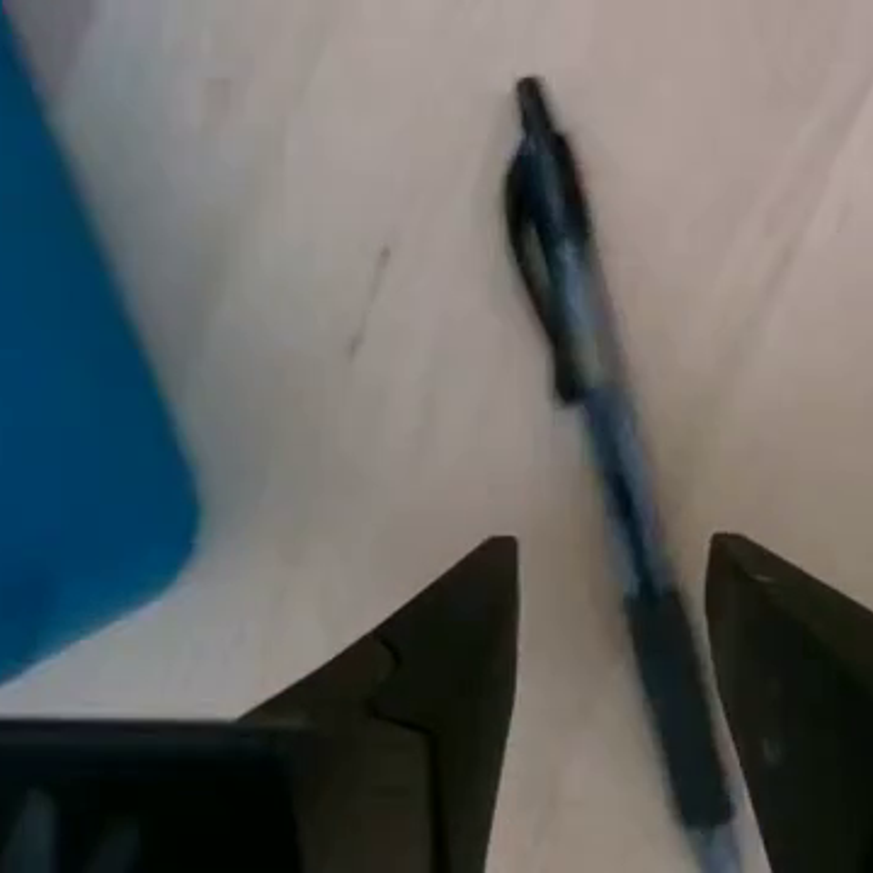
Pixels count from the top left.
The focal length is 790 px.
Input: In the camera on the hand, the loose pen located at (590, 377) is how much up or down from the gripper center line?
a. up: 0.8 in b. down: 0.8 in
Output: a
